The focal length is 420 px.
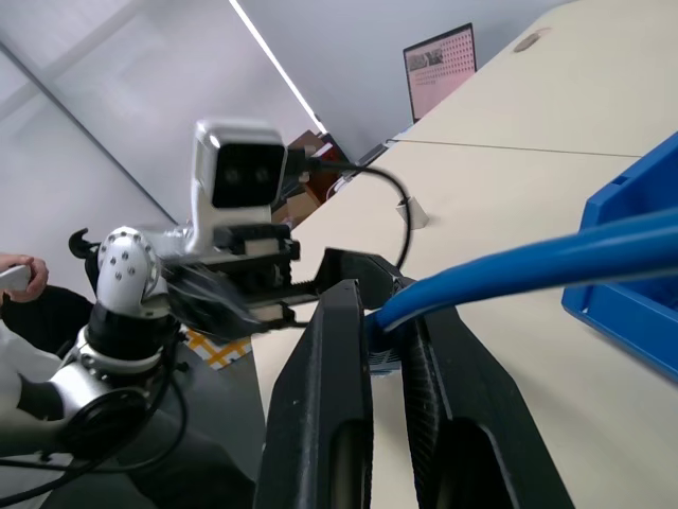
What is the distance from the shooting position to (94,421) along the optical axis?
1.001 ft

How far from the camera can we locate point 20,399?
0.277m

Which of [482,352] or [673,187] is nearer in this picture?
[482,352]

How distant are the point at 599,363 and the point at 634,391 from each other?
0.076ft

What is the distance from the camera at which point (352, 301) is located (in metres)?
0.080

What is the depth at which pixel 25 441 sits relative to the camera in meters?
0.283

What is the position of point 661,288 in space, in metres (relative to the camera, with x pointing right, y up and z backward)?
(0.173, -0.016, -0.218)

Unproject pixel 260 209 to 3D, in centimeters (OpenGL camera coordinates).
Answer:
(-4.2, 2.8, -24.1)

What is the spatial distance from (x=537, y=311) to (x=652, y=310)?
0.301 feet

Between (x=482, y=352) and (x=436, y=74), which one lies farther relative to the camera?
(x=436, y=74)

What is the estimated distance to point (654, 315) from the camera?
185mm

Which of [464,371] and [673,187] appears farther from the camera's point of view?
[673,187]

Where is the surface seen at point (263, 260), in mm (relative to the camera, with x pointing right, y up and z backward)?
(-37, -2, -220)

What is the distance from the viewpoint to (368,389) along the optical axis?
0.062 meters

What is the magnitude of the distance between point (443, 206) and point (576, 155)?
136mm

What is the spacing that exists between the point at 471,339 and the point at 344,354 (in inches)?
0.87

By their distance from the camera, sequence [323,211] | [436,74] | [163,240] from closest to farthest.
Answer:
[163,240] < [323,211] < [436,74]

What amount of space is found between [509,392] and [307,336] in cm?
3.4

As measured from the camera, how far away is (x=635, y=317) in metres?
0.194

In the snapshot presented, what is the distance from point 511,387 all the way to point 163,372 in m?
0.334

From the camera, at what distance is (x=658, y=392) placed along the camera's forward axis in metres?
0.200

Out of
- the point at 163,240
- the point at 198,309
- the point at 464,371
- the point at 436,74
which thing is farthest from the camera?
the point at 436,74

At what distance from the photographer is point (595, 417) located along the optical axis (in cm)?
20.8
